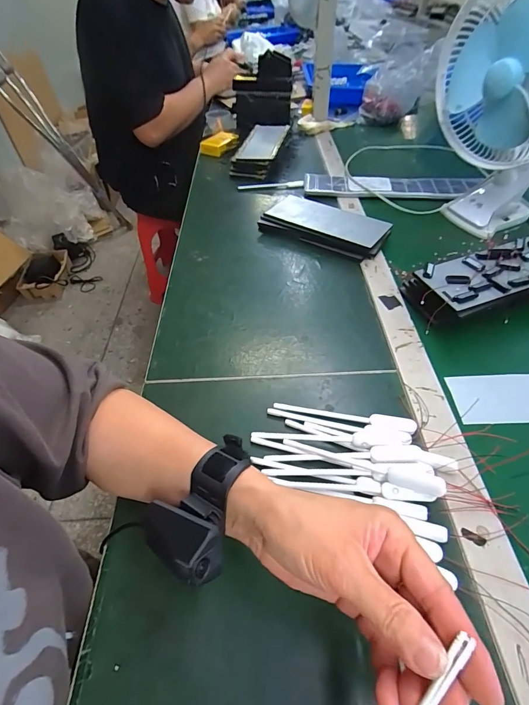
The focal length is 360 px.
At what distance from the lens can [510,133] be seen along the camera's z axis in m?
0.53

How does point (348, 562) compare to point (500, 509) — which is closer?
point (348, 562)

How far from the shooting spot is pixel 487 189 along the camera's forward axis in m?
0.61

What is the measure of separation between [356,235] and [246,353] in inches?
10.45

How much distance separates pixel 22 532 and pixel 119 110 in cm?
118.5

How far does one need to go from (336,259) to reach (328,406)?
0.28m

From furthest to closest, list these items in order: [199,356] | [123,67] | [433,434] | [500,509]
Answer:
[123,67]
[199,356]
[433,434]
[500,509]

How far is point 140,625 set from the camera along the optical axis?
271 mm

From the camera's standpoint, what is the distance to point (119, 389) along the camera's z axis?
339 mm

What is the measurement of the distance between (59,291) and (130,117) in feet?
2.74

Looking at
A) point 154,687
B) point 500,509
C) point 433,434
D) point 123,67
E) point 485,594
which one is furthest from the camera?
point 123,67

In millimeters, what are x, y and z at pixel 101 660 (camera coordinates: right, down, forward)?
(-119, 225, 259)

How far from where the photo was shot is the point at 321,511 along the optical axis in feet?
0.72

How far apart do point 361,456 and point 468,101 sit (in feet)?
1.70

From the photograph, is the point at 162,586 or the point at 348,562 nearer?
the point at 348,562

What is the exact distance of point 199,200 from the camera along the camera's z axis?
2.325ft

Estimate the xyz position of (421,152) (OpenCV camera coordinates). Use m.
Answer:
(0.361, -0.462, 0.829)

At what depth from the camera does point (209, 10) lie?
83.31 inches

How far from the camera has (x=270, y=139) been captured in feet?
2.65

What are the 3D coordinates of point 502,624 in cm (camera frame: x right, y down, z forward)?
(17.3, 19.7, 26.1)

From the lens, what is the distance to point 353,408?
1.259 ft

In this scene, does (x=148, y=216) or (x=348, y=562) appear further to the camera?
(x=148, y=216)

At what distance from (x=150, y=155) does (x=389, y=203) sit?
31.33 inches
